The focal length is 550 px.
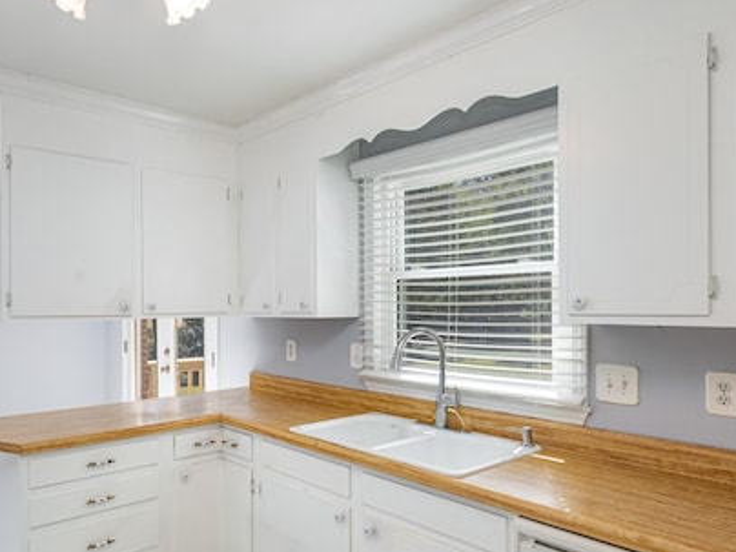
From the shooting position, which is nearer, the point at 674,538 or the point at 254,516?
the point at 674,538

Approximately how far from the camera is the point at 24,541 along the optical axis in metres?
1.85

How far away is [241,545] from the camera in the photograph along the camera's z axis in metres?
2.36

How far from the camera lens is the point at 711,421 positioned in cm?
176

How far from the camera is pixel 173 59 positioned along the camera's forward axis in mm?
2251

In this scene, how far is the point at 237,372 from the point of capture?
3433 millimetres

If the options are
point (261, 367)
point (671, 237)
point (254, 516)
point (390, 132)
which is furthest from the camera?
point (261, 367)

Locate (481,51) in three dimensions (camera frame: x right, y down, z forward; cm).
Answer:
(39, -79, 210)

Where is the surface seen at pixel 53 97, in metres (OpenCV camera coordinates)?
(-1.42, -0.80, 2.37)

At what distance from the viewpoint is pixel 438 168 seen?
253cm

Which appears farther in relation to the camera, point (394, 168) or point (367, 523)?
point (394, 168)

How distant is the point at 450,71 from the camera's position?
86.2 inches

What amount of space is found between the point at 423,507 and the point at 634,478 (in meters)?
0.62

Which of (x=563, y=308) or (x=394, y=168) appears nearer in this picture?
(x=563, y=308)

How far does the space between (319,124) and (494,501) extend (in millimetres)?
1861

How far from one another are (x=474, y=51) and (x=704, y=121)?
2.69ft

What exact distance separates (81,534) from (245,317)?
1.55m

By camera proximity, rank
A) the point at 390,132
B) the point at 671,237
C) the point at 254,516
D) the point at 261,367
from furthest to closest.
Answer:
the point at 261,367
the point at 390,132
the point at 254,516
the point at 671,237

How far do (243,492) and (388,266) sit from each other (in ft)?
4.13

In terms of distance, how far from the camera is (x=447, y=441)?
2.20m

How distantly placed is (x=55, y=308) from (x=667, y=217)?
7.69 ft

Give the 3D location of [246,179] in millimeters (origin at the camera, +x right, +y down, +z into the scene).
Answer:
(-693, -540, 3086)

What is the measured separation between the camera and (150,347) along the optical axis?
15.5 feet
